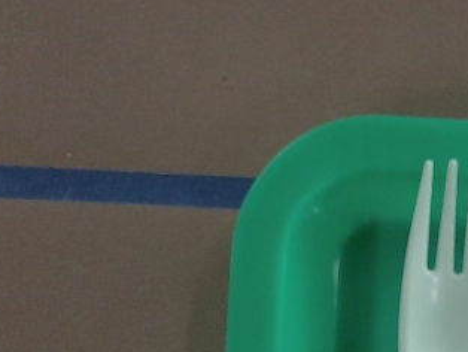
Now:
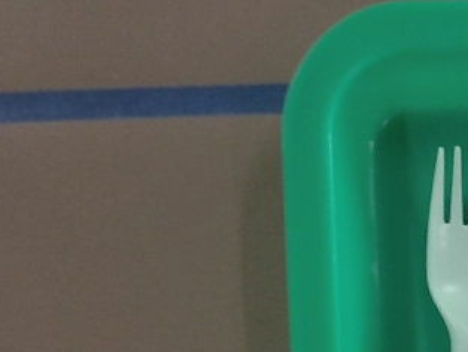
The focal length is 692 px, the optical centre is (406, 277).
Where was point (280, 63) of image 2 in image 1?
[248, 154]
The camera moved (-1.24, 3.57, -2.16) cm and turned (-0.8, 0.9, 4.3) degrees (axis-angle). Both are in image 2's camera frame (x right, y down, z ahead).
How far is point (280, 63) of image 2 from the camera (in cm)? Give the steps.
In image 1: (248, 154)
Lens distortion: small
Corrected for the turn = (248, 154) rotated by (0.8, -0.9, -4.3) degrees = (227, 156)
Parallax in y = 156 - 63 = 93 px
Pixels from centre = 156 - 277 = -121 px
Depth = (focal length * move down - pixels from centre * move ahead) / parallax = (692 * 3.57 - (-121) * (-2.16)) / 93 = (2470.44 - 261.36) / 93 = 2209.08 / 93 = 23.8 cm
